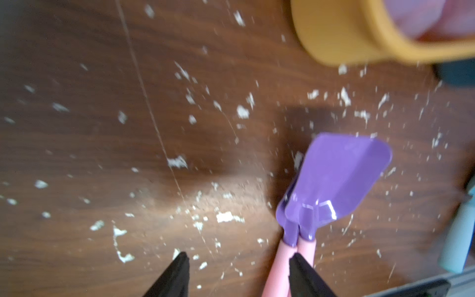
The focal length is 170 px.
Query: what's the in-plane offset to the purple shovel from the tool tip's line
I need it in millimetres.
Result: I'd say 90 mm to the right and 21 mm up.
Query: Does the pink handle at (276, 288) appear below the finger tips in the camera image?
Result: Yes.
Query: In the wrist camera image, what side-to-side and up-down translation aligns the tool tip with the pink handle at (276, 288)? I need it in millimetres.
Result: Move 39 mm to the right and 97 mm down.
